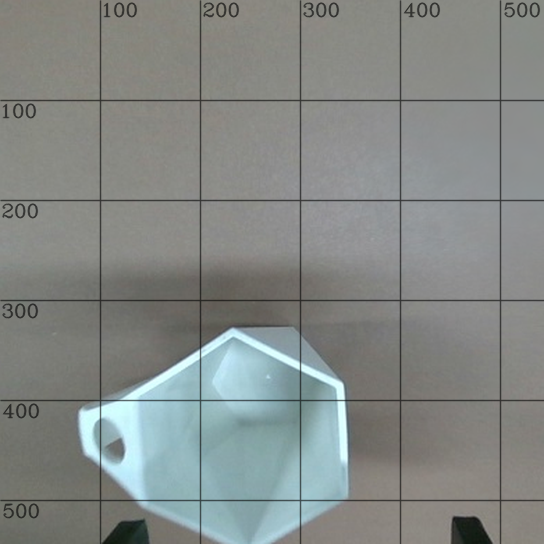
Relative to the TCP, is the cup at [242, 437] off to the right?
no
